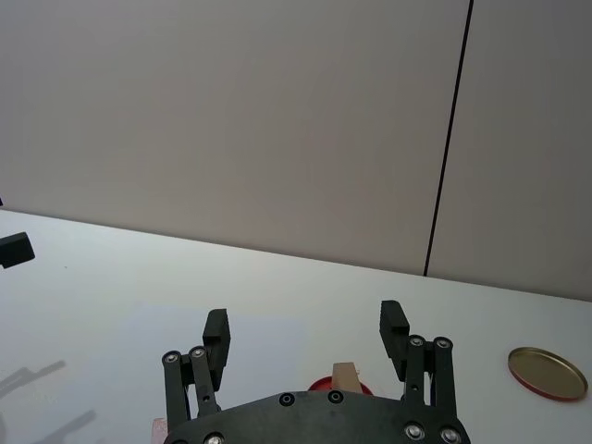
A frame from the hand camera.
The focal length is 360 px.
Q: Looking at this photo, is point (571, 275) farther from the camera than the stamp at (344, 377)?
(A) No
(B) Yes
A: B
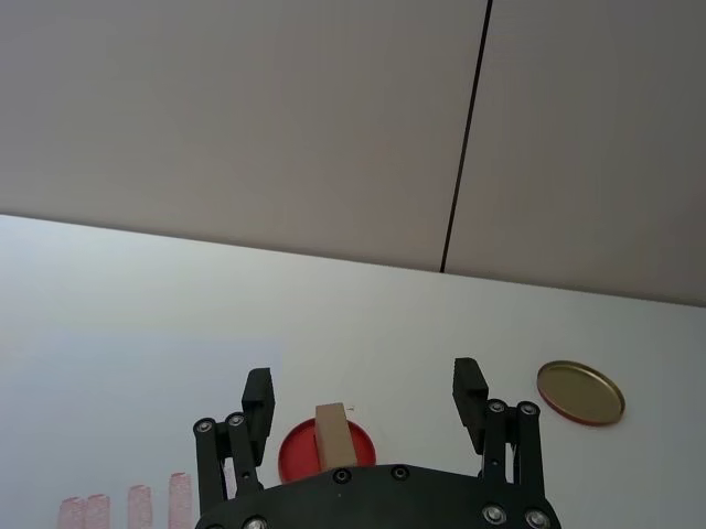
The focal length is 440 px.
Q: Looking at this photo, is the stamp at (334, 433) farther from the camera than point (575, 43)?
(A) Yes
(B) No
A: B
